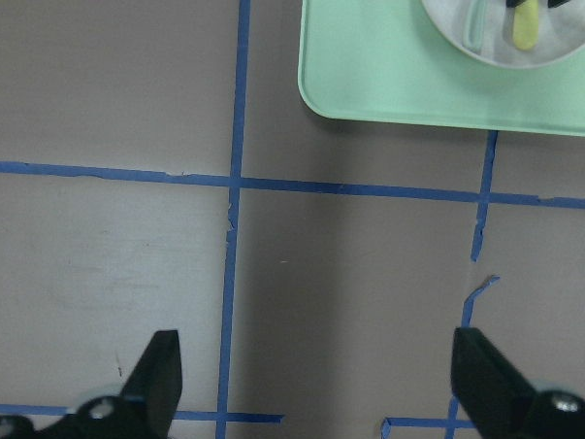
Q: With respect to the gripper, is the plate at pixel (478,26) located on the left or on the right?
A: right
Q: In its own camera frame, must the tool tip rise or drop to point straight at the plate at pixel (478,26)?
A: up
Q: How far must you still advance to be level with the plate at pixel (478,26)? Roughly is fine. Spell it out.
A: two hundred eighty-six millimetres
